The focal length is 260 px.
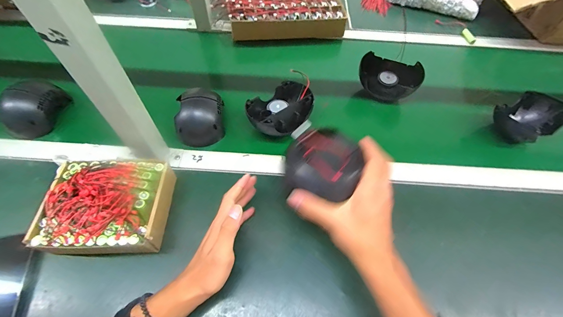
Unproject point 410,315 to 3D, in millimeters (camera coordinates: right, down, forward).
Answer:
(137, 166, 278)

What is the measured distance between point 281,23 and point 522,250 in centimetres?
68.0

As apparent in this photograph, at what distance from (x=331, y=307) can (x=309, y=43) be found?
650 mm

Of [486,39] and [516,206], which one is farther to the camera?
[486,39]

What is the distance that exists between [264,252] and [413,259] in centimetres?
24.0

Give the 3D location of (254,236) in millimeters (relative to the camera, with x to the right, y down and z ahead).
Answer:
(-43, 125, 420)

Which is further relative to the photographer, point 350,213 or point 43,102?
point 43,102

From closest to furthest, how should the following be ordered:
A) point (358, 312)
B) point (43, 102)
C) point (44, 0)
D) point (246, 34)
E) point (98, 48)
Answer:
point (44, 0), point (98, 48), point (358, 312), point (43, 102), point (246, 34)

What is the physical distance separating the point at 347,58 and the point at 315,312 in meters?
0.658

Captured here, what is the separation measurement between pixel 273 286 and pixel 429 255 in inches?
10.16

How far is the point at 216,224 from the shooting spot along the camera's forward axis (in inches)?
13.70

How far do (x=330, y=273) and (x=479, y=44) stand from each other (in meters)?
0.754

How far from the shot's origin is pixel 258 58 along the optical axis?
0.742 meters

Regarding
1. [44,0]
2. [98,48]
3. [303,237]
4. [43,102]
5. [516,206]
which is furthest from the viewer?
[43,102]

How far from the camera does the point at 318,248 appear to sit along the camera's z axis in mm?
407

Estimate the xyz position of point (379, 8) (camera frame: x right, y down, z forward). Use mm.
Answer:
(305, -466, 817)

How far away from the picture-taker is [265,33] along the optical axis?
68.9 centimetres

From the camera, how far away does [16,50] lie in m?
0.788

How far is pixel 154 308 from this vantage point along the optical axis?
308mm

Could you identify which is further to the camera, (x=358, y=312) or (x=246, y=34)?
(x=246, y=34)

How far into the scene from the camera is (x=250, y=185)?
0.417 meters

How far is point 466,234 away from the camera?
0.439 m

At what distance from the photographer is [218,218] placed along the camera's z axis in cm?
35.1
